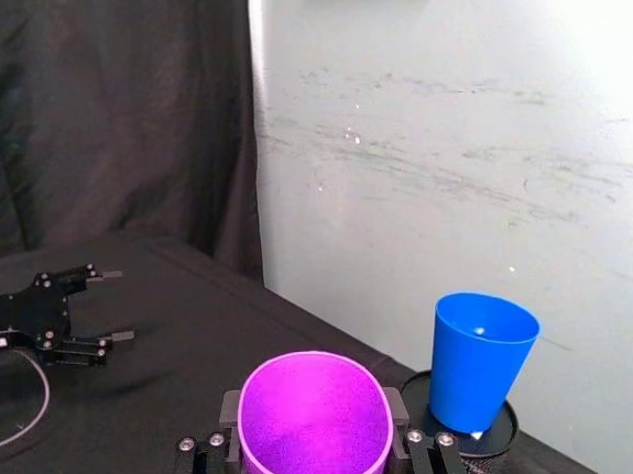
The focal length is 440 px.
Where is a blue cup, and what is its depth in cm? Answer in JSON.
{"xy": [479, 361], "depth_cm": 26.2}
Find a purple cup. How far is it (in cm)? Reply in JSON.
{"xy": [313, 429], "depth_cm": 17.0}
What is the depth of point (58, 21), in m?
0.703
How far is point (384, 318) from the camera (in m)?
0.875
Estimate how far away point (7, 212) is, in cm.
75.3
